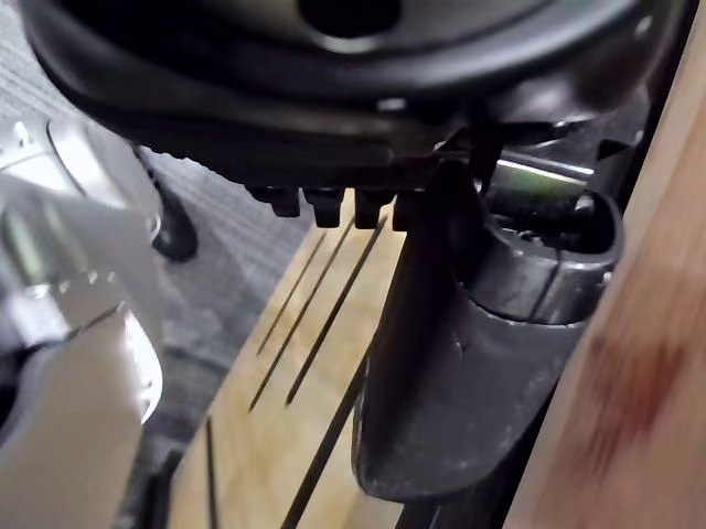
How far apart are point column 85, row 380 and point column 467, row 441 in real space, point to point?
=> 0.142 meters
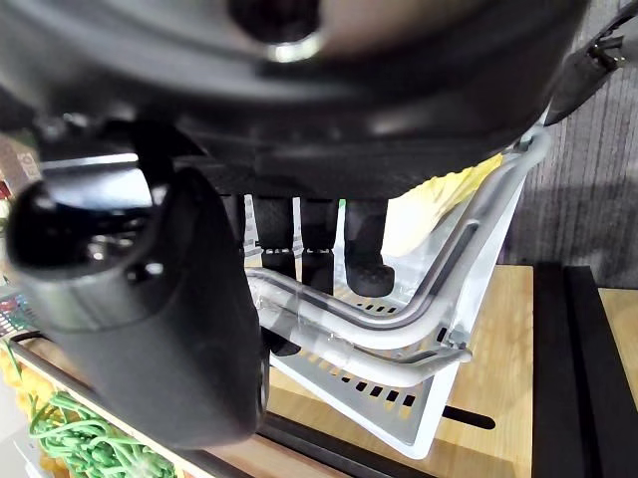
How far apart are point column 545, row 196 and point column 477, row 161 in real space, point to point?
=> 0.747 meters
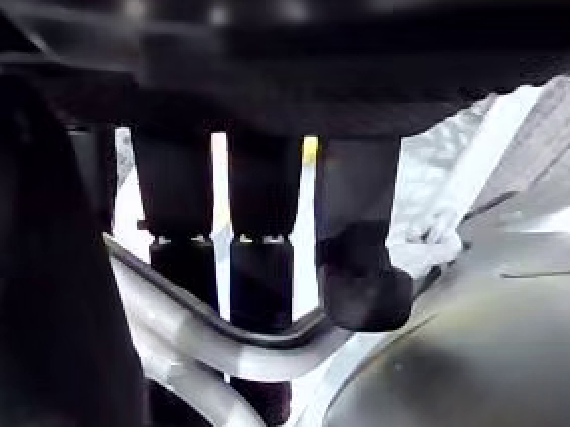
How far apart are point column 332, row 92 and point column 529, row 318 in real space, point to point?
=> 0.067 meters
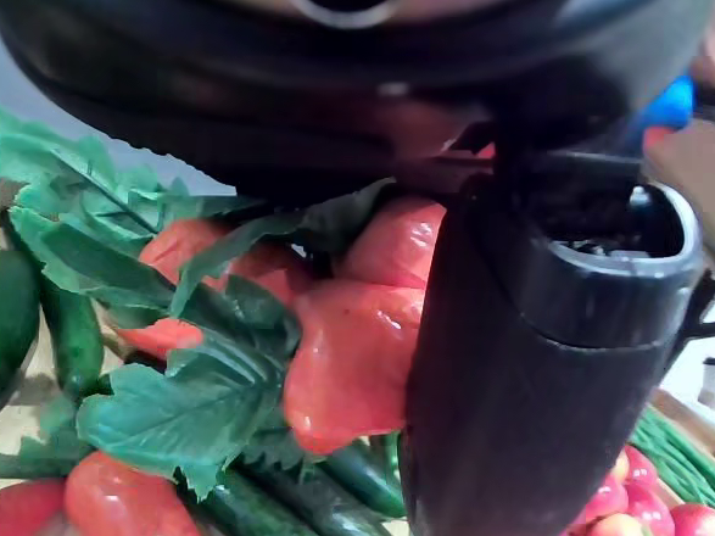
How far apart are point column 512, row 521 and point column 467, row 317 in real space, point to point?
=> 0.040 meters
